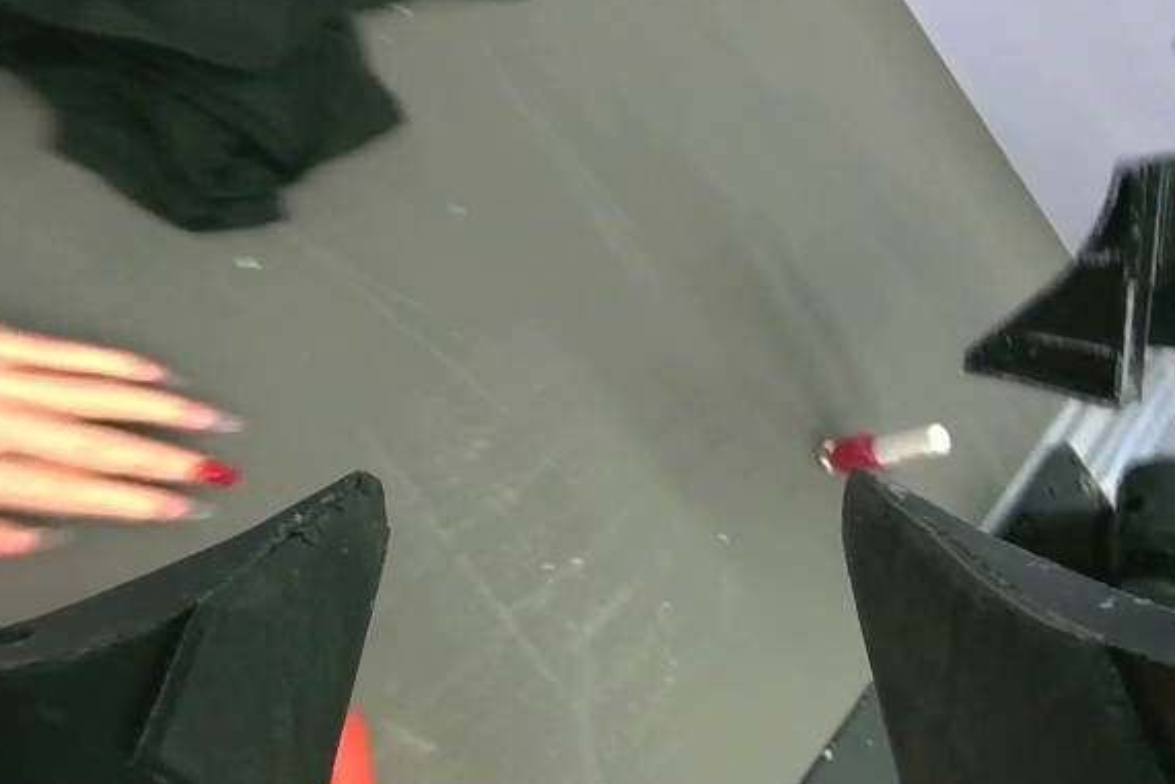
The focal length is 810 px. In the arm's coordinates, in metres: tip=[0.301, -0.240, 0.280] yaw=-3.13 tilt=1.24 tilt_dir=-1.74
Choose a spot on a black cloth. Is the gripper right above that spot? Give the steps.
Black cloth: pixel (175, 19)
Where the gripper would land: (365, 590)
Offset right in the image ≈ -0.111 m
Offset up in the image ≈ 0.216 m
Image right, in the arm's axes = (cos(yaw), sin(yaw)) = (cos(-3.13), sin(-3.13)) = (-1.000, -0.012)
Image up, in the arm's axes = (-sin(yaw), cos(yaw)) = (0.012, -1.000)
Move = offset right * image right + offset up * image up = -0.111 * (-1.000, -0.012) + 0.216 * (0.012, -1.000) = (0.114, -0.215) m
New position = tip + move = (0.301, -0.240) + (0.114, -0.215) = (0.415, -0.455) m
Distance to move = sqrt(0.114^2 + (-0.215)^2) = 0.243 m
Lined up (within 0.02 m)? 0.243 >= 0.02, so no
